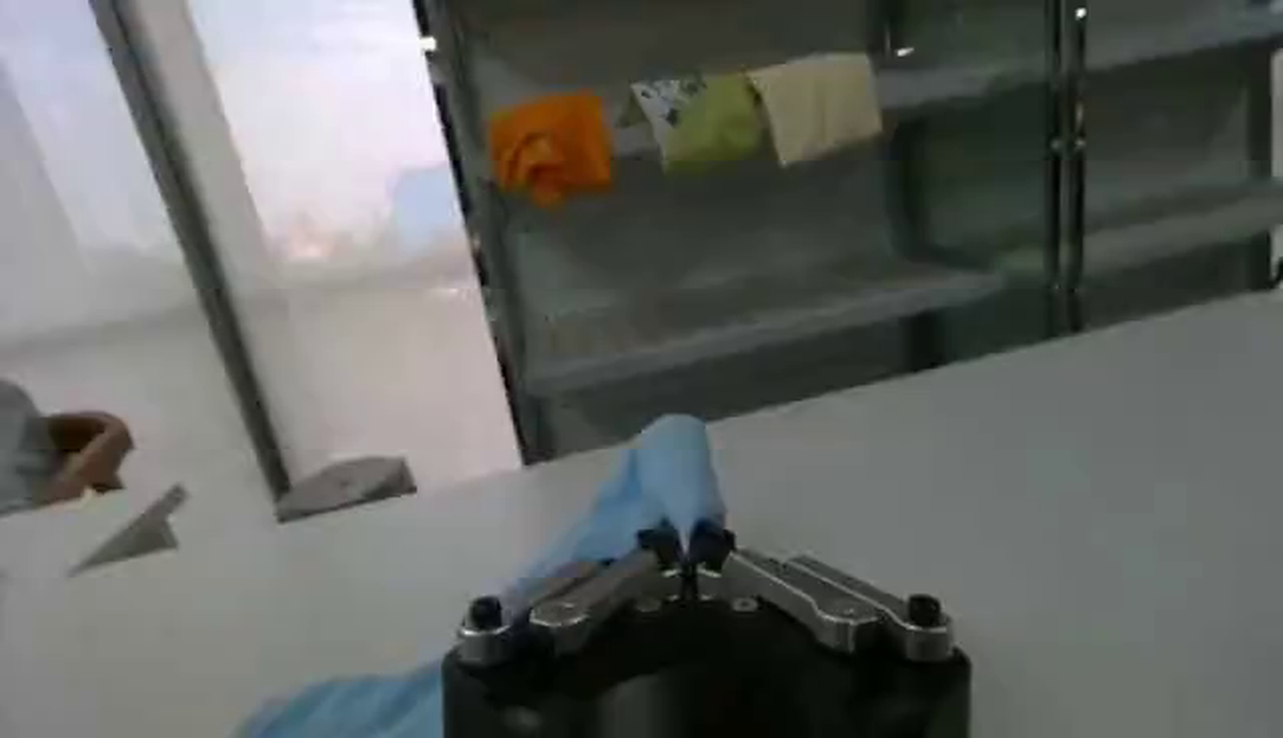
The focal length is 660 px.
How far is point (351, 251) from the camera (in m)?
1.568
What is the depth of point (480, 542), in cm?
48.0
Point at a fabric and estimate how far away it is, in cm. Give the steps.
Position in the image: (816, 91)
Endpoints: (768, 119), (875, 90)
Apparent span = √((875 − 768)² + (119 − 90)²) = 111 px
True span ≈ 18.9 cm
Distance from the camera = focal length × true span ÷ apparent span = 660 × 18.9 ÷ 111 = 112.4 cm
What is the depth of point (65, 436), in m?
1.335
